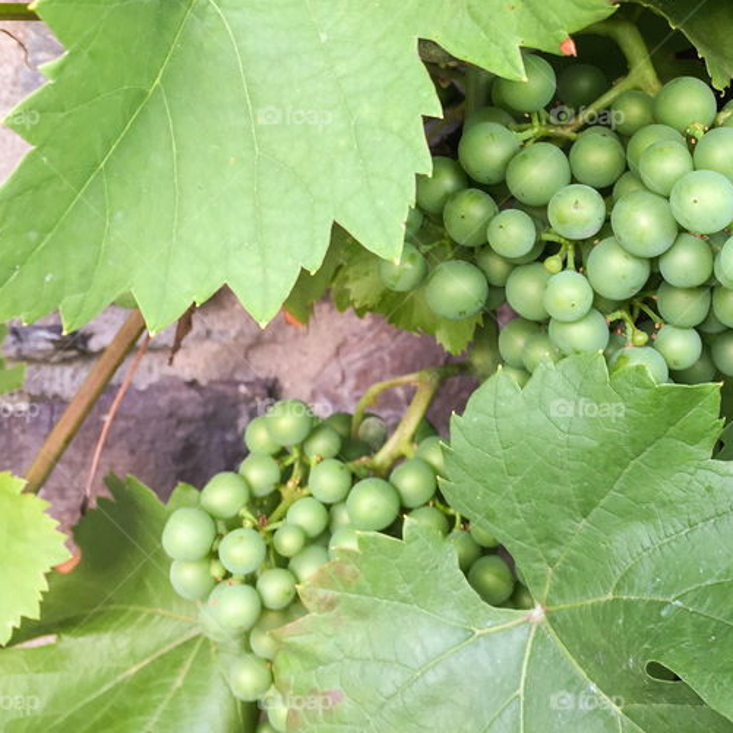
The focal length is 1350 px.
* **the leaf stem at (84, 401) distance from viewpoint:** 0.347 m
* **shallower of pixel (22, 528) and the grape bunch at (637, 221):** The grape bunch at (637, 221)
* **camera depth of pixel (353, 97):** 0.257 m
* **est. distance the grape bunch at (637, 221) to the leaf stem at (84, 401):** 0.167 m
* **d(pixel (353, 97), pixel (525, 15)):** 0.037 m
